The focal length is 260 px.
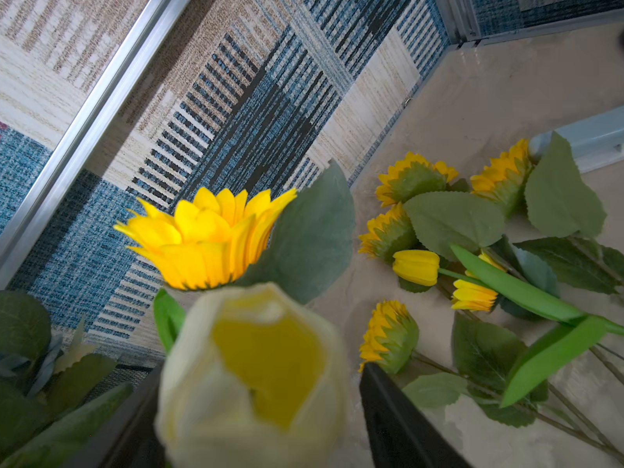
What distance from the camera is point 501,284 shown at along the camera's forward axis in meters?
0.259

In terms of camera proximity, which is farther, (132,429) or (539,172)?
(539,172)

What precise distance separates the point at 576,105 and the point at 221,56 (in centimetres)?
43.5

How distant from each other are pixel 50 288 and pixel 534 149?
0.597 metres

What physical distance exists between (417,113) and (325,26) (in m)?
0.207

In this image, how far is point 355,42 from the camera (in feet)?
1.456

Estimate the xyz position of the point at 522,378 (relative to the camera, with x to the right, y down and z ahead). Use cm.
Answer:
(15.5, 10.2, 22.4)

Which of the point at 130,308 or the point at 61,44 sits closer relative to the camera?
the point at 61,44

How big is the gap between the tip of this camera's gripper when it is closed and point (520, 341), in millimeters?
253

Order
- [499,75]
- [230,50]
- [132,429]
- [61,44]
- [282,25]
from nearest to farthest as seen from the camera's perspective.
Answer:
1. [132,429]
2. [61,44]
3. [230,50]
4. [282,25]
5. [499,75]

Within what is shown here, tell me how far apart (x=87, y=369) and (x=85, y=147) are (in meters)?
0.250

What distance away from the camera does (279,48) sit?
1.253 ft

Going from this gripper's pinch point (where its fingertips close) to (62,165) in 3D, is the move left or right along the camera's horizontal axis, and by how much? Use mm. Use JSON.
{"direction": "left", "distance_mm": 277}

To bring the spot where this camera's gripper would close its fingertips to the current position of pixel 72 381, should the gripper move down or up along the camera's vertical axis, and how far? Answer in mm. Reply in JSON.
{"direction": "down", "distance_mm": 33}

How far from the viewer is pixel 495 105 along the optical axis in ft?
1.329

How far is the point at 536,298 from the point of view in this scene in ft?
0.813

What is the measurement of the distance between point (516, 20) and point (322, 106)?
0.352m

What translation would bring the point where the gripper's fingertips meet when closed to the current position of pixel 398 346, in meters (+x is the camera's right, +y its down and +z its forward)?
(0.101, 0.062, 0.196)

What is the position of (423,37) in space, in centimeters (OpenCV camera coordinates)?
(20.3, -34.3, 51.2)

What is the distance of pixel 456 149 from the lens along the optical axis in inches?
16.16

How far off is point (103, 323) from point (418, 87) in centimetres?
68.6

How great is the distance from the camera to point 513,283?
10.10 inches

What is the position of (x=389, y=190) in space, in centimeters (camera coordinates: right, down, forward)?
(10.2, -5.5, 37.3)

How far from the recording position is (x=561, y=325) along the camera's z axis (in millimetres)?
241

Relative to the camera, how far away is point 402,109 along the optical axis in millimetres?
541

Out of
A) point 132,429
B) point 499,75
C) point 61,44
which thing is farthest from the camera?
point 499,75

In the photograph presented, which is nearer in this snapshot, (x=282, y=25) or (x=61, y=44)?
(x=61, y=44)
